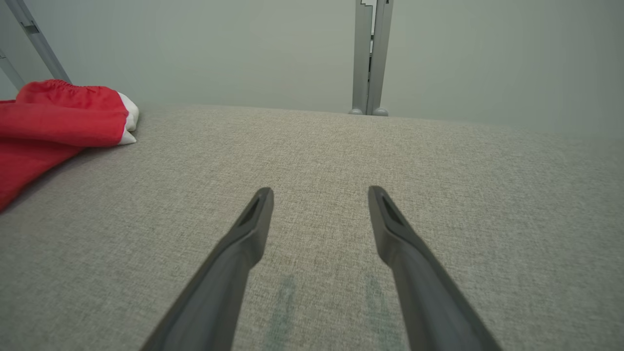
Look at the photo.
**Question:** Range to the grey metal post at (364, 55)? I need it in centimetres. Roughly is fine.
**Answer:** 50 cm

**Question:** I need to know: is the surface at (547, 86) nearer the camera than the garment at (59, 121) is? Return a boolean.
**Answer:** false

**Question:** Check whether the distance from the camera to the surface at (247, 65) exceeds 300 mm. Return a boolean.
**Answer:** true

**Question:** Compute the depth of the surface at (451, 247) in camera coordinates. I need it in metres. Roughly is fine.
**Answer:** 0.14 m

